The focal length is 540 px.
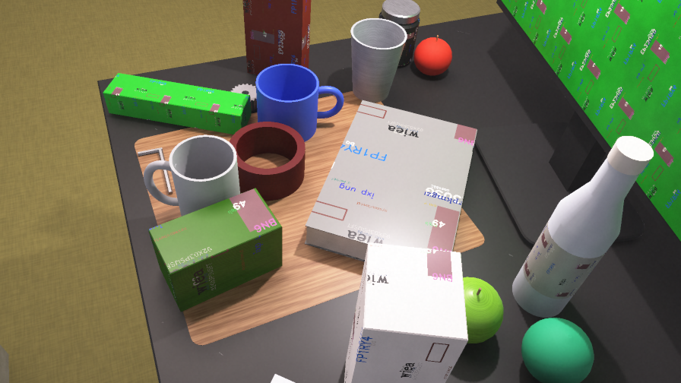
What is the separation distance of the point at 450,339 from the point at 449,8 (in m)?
2.289

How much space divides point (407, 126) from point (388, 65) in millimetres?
98

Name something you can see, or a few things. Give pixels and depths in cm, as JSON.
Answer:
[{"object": "mug", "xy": [197, 166], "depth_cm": 63.0}, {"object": "cup", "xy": [374, 61], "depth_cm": 76.3}, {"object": "hex key", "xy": [165, 172], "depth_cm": 69.3}, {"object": "box", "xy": [217, 248], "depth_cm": 54.0}]

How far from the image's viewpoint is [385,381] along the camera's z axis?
0.410m

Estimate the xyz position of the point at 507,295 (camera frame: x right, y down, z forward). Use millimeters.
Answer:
(190, 119, 614)

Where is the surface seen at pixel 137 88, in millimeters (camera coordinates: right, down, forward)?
(-282, -143, 752)

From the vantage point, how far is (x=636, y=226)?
68.6cm

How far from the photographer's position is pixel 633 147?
17.66 inches

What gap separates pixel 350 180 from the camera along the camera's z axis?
2.189ft

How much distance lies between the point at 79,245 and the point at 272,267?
102.7 centimetres

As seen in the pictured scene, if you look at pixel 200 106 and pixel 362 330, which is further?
pixel 200 106

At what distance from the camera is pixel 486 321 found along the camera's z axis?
53.1cm

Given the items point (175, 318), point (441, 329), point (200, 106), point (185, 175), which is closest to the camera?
point (441, 329)

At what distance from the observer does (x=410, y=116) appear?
758mm

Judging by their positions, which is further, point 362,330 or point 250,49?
point 250,49

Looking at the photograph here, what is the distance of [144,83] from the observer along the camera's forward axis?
760 mm

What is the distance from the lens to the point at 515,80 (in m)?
0.898

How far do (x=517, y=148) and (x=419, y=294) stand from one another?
0.463m
